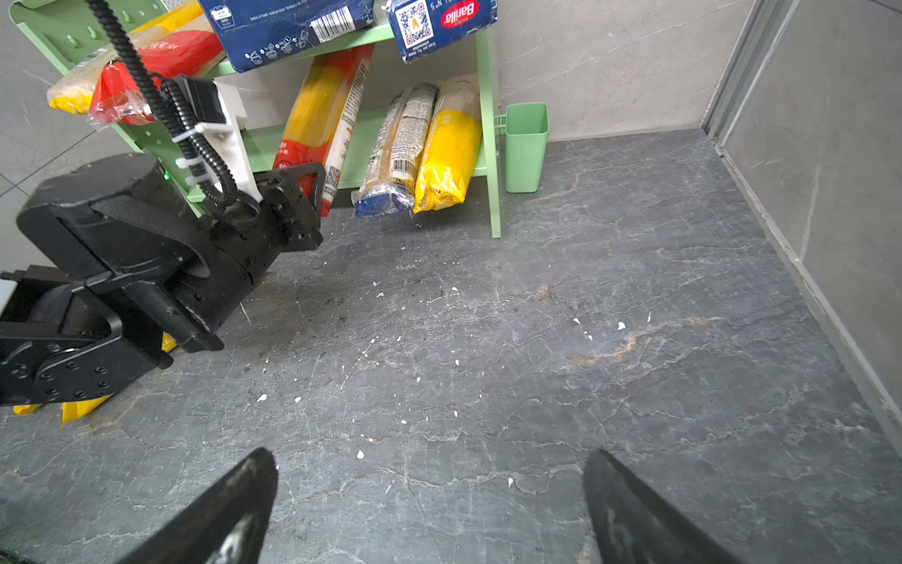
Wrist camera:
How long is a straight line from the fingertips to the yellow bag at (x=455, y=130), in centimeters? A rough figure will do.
37 centimetres.
